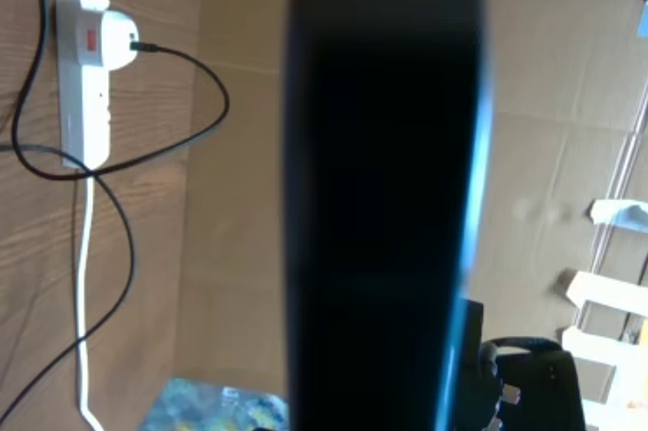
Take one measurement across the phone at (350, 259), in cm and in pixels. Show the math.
Real size ≈ 1.5 cm
Endpoints: (284, 259), (466, 259)
Size in pixels = 466 - 284 = 182 px
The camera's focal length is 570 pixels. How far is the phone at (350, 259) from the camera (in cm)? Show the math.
Distance = focal length × real size / size in pixels = 570 × 1.5 / 182 = 4.7 cm
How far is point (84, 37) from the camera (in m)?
0.496
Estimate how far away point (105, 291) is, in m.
0.715
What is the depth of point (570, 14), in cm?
89.9
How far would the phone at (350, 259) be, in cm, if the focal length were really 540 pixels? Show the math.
Distance = focal length × real size / size in pixels = 540 × 1.5 / 182 = 4.5 cm
